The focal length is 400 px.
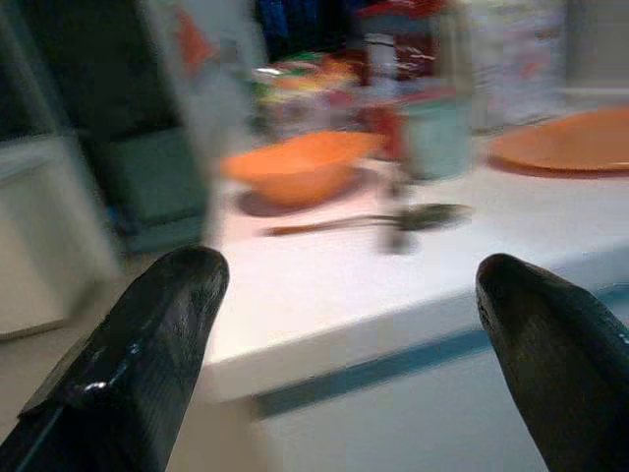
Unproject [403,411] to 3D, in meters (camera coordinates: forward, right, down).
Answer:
(0.343, 0.073, 0.150)

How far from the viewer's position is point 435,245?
33.9cm

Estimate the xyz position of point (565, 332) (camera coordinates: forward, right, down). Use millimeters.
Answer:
(68, 42, 16)

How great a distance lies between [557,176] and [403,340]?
0.27 metres

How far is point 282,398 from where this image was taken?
0.31 m

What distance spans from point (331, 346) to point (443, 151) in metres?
0.30

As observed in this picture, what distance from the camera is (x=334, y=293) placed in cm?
30.4

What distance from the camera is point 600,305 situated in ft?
0.23

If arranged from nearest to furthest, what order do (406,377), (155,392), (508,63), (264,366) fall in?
(155,392)
(264,366)
(406,377)
(508,63)

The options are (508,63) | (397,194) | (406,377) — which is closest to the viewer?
(406,377)

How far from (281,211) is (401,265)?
0.681 ft

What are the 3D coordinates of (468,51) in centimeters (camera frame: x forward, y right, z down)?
(58.0, 21.9, -27.0)

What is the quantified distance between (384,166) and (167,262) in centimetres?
52.1

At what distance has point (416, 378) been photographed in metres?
0.33

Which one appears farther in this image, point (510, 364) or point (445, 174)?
point (445, 174)

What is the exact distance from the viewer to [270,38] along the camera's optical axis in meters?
0.87

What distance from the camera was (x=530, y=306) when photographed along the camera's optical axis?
78 mm

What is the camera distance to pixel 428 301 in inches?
10.92

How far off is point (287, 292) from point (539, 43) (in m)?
0.55

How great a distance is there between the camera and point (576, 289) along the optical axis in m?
0.07

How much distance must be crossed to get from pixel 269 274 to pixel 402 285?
0.390 ft

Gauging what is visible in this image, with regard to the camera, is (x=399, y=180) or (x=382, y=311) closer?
(x=382, y=311)

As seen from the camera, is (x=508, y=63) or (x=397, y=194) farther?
(x=508, y=63)
